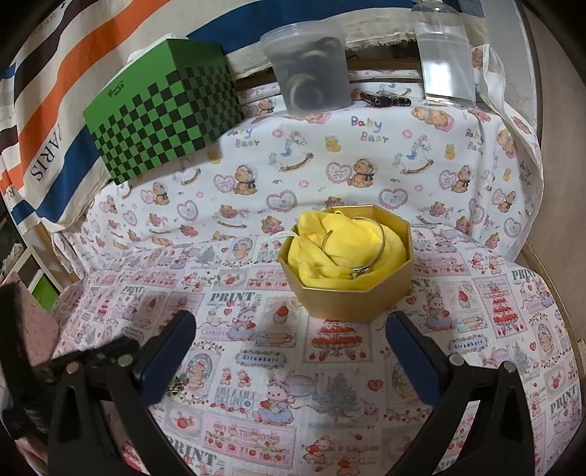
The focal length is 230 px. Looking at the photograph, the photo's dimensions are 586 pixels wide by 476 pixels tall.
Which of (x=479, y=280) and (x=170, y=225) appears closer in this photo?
(x=479, y=280)

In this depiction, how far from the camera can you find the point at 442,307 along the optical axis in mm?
159

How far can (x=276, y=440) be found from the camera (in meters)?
0.114

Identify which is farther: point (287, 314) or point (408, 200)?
point (408, 200)

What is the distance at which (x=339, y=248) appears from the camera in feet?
0.745

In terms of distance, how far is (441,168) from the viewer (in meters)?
0.196

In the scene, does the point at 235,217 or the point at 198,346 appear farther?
the point at 235,217

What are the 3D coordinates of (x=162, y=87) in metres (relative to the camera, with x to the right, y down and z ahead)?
(-0.128, -0.159, 0.153)

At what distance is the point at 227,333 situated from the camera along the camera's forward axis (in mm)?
196

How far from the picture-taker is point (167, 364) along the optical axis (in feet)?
0.231

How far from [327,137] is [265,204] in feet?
0.353

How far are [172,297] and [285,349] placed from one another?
0.163m

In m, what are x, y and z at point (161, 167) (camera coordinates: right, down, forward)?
(-0.169, -0.104, 0.243)

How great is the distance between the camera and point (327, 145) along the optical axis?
210 millimetres

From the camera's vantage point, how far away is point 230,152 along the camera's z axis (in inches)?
8.91

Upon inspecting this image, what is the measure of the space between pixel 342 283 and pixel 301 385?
0.085m

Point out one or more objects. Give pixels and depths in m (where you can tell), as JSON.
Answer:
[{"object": "table cloth", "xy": [256, 176], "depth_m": 0.243}, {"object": "clear plastic tub", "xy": [311, 73]}, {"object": "thin bangle", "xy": [379, 242]}, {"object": "gold octagonal box", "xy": [348, 304], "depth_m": 0.162}, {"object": "small ring", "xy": [213, 280]}, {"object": "clear bottle", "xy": [445, 55]}]

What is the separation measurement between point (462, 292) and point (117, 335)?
39.6cm
